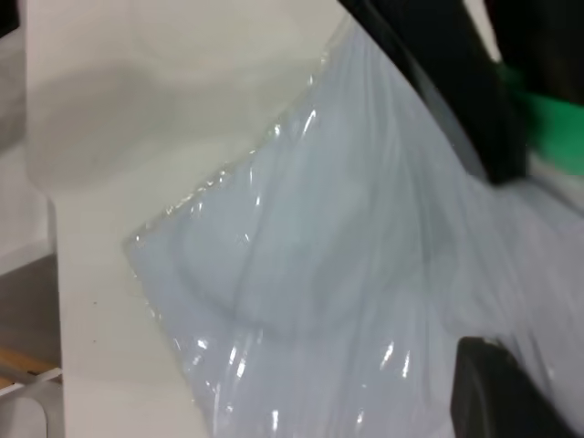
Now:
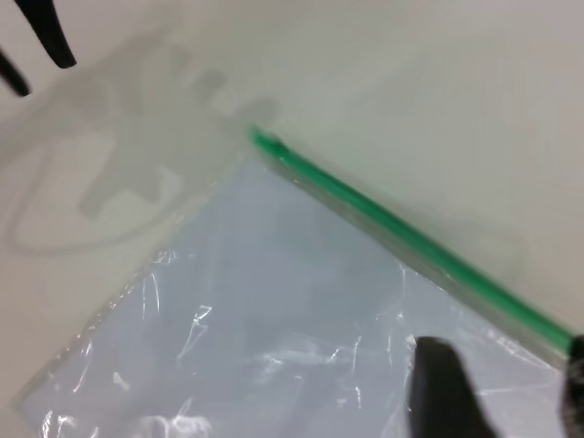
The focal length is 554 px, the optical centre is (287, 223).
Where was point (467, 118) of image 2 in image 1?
out of view
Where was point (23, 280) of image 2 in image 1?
[205, 191]
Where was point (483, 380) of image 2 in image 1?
out of view
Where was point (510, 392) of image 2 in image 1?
out of view
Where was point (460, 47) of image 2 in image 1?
out of view
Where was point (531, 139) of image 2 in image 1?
out of view
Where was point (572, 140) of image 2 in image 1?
out of view
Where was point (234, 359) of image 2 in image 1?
[443, 354]
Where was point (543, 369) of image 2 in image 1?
out of view
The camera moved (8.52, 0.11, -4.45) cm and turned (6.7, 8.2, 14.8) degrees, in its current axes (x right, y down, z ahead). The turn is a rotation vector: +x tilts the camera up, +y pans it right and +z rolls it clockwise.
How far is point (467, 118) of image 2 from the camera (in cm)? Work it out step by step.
In image 1: out of view, so can't triangulate
Estimated depth ≈ 33.8 cm
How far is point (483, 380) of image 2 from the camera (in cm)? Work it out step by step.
In image 1: out of view, so can't triangulate
Estimated depth ≈ 26.7 cm
